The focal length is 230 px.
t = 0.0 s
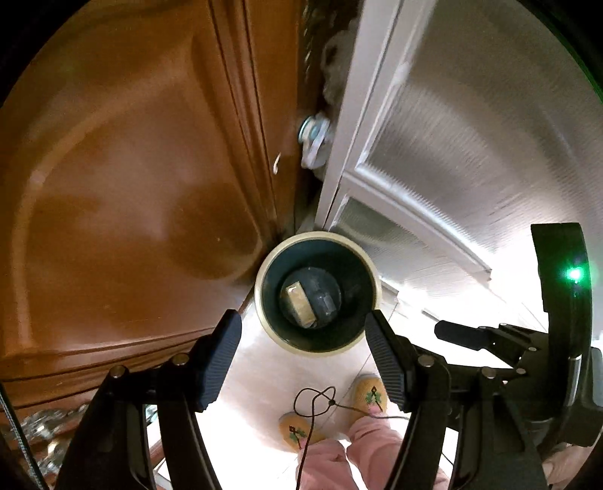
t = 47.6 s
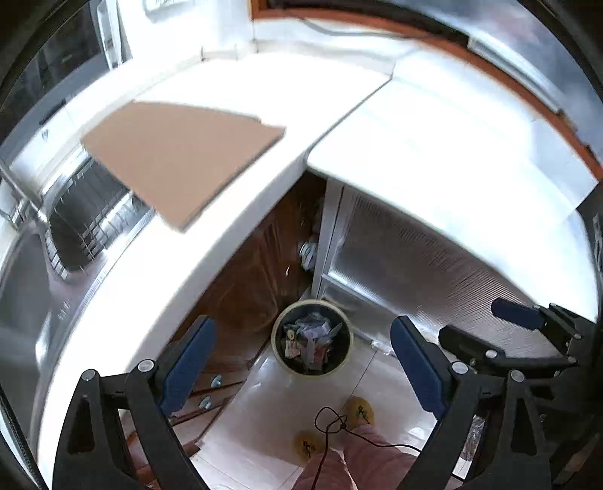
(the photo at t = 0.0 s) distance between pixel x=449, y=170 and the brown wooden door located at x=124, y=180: 24.2cm
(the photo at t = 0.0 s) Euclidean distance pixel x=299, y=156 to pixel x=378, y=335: 26.9cm
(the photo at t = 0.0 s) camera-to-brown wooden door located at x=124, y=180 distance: 8.3cm
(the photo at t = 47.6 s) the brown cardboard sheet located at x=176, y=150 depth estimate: 22.6cm
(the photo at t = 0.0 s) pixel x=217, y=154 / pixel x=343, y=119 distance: 11.6cm
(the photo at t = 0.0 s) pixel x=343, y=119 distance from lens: 18.0cm
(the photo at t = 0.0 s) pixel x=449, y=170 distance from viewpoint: 17.1cm
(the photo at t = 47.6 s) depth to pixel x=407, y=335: 9.0cm
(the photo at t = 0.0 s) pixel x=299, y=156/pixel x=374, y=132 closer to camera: Pixel x=374, y=132
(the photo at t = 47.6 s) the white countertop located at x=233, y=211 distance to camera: 19.2cm
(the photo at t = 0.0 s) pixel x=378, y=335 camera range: 9.2cm
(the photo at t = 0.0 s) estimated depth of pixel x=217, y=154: 14.4cm
